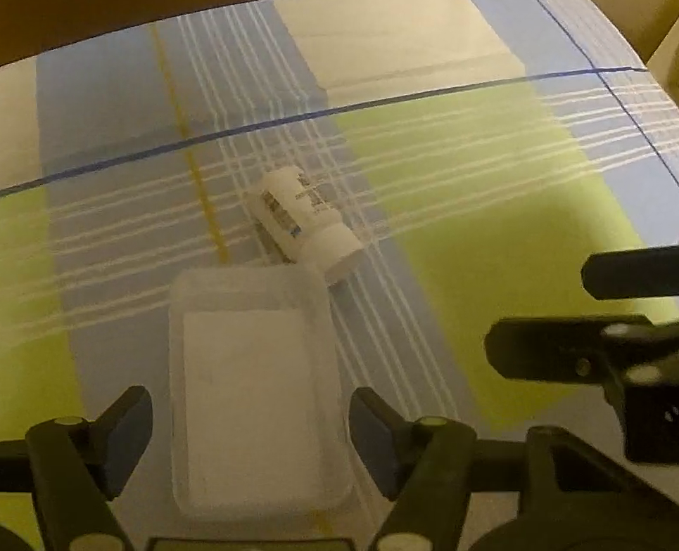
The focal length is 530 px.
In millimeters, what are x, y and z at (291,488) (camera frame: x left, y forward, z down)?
(15, 172, 74)

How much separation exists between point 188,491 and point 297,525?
0.040 m

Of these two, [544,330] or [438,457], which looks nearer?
[438,457]

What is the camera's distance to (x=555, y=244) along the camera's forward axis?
0.845 ft

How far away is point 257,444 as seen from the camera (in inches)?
6.95

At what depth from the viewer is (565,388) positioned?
222 millimetres

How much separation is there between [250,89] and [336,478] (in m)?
0.195

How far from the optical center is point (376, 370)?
8.21 inches

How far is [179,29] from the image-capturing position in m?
0.271

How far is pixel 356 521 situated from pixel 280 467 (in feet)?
0.113

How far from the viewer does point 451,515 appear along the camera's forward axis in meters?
0.071

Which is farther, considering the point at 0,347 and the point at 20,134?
the point at 20,134

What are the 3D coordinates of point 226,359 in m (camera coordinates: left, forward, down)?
(0.041, 0.187, 0.031)

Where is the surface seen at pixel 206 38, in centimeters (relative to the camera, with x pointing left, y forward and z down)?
(7.2, 27.2, -13.7)

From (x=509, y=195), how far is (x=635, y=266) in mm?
95

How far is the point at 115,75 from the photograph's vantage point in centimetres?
24.8

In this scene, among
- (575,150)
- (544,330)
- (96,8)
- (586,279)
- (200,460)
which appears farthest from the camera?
(575,150)

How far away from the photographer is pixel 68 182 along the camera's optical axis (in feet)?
0.708

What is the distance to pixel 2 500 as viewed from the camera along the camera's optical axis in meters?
0.147

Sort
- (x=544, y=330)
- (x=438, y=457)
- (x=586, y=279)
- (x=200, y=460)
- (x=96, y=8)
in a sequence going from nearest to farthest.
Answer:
1. (x=438, y=457)
2. (x=544, y=330)
3. (x=200, y=460)
4. (x=586, y=279)
5. (x=96, y=8)

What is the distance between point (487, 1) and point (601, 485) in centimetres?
36.7

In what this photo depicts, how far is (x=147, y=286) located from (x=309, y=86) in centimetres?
14.0

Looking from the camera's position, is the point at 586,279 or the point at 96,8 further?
the point at 96,8
